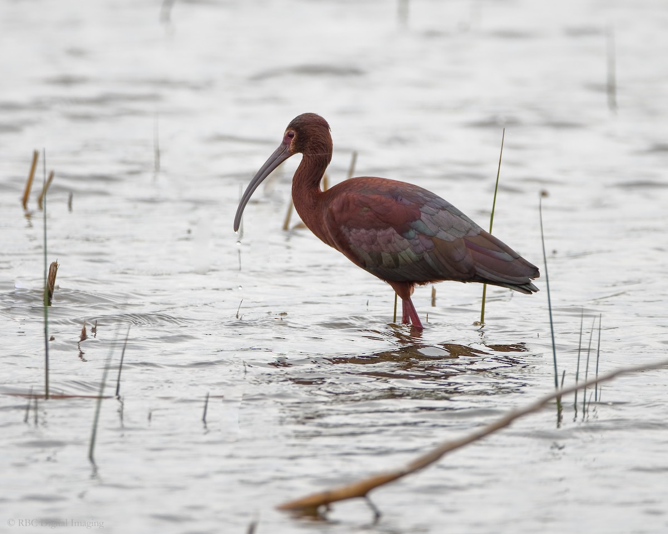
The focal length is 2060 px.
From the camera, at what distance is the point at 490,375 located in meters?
11.2

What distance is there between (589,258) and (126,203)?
4.88 meters

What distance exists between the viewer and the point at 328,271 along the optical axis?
16.2 m

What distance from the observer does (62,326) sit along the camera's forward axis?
12437mm

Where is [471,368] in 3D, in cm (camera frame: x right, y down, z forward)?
(77, 57, 1150)

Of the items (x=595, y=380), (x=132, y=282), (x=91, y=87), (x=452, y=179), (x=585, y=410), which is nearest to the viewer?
(x=595, y=380)

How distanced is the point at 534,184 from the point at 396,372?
11.3m

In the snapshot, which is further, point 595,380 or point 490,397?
point 490,397

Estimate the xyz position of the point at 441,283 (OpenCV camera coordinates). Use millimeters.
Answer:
(833, 131, 15898)

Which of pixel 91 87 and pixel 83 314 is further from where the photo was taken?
pixel 91 87

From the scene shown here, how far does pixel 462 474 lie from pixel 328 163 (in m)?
5.78

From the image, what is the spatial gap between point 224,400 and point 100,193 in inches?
416

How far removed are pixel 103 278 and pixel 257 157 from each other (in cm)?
943

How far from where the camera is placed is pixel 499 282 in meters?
12.6

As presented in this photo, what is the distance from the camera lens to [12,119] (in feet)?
85.1

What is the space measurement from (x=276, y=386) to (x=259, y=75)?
870 inches

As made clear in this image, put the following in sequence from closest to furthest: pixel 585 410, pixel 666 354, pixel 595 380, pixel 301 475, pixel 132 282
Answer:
pixel 595 380, pixel 301 475, pixel 585 410, pixel 666 354, pixel 132 282

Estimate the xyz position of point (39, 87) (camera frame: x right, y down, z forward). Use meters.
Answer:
(-4.22, -2.59, 29.52)

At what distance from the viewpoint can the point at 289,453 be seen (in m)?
8.77

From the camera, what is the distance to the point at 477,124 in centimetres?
2772

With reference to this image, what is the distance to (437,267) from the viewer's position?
1286 cm

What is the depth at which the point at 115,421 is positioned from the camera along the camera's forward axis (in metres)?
9.29

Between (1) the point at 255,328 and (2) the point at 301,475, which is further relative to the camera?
(1) the point at 255,328
